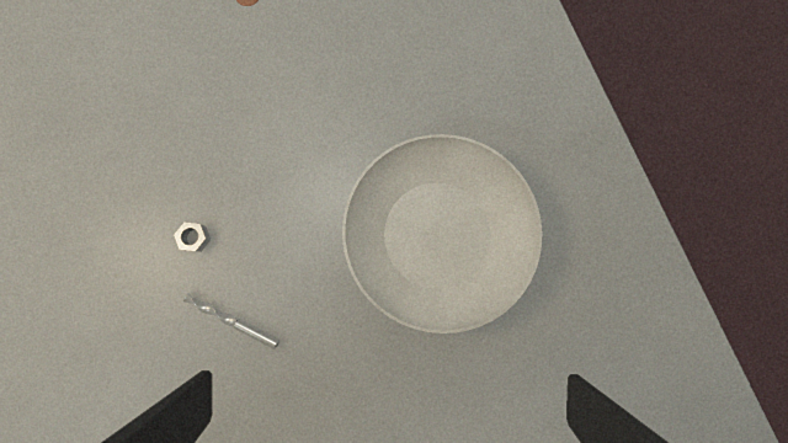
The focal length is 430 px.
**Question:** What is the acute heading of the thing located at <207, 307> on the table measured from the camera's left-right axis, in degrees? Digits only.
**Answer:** 27

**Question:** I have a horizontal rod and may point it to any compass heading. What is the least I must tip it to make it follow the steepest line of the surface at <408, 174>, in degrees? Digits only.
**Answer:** 37

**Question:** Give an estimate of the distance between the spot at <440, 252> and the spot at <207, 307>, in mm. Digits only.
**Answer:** 168

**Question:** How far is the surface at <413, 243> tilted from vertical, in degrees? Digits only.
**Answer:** 90

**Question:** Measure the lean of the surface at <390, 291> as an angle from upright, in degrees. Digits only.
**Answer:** 49

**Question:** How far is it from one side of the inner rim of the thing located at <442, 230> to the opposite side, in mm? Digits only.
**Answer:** 127

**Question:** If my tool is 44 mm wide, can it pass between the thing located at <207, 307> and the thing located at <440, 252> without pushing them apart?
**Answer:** Yes

